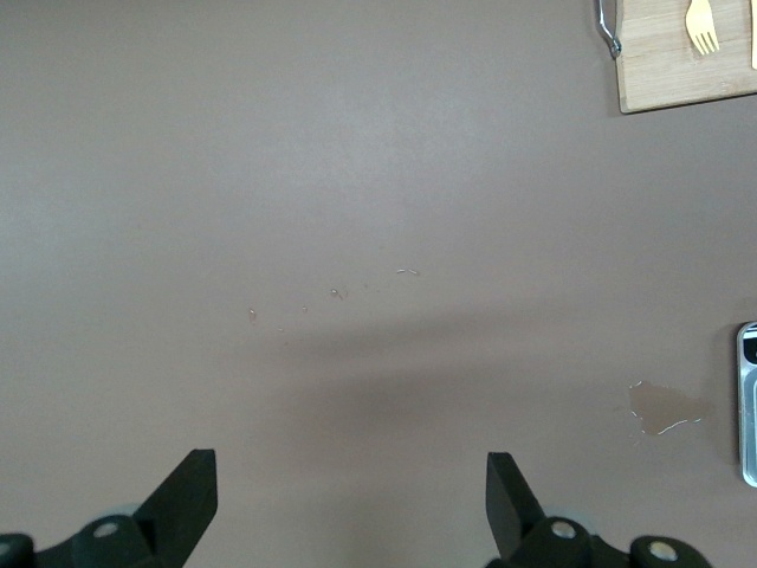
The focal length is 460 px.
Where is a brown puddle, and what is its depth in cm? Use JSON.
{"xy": [660, 407], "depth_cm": 55.2}
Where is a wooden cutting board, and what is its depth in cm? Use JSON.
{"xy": [664, 71], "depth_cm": 49.4}
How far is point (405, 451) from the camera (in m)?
0.571
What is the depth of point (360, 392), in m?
0.563
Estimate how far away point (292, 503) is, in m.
0.587
